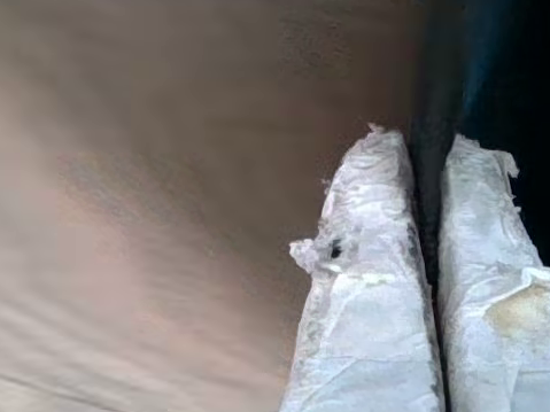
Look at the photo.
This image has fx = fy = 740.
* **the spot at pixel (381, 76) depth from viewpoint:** 21.4 centimetres
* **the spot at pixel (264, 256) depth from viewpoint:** 22.5 centimetres
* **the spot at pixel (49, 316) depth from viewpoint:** 22.8 centimetres
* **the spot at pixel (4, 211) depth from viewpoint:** 22.1 centimetres
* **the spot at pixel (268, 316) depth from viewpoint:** 22.9 centimetres
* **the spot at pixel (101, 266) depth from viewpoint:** 22.5 centimetres
